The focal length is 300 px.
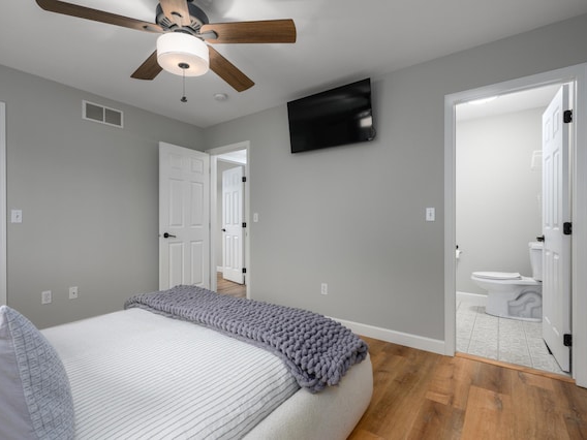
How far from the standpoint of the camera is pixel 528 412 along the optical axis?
1.72 meters

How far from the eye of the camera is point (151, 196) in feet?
11.9

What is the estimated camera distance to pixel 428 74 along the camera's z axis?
256 centimetres

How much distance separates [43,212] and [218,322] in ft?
8.00

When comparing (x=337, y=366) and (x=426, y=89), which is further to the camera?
(x=426, y=89)

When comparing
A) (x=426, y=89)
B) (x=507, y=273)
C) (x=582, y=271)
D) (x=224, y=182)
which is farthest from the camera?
(x=224, y=182)

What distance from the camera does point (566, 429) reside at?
1.59 m

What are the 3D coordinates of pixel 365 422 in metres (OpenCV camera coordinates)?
(0.39, 1.10, 1.62)

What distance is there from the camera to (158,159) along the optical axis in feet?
12.0

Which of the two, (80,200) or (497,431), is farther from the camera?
(80,200)

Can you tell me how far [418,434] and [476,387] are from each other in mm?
699

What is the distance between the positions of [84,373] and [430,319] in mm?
2436

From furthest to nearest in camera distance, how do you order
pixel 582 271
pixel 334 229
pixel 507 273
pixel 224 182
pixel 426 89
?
pixel 224 182 → pixel 507 273 → pixel 334 229 → pixel 426 89 → pixel 582 271

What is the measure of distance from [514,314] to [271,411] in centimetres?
348

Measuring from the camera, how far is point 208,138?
4.25m

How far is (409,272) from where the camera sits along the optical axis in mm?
2644

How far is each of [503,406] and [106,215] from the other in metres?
3.75

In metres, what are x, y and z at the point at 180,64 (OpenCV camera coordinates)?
(-0.68, -0.93, 1.76)

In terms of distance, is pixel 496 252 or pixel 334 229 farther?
pixel 496 252

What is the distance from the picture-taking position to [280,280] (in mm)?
3501

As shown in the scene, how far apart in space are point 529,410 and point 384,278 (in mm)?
1280

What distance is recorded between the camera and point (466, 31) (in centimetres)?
216

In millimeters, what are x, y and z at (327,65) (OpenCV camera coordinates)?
(289, -1345, 2599)
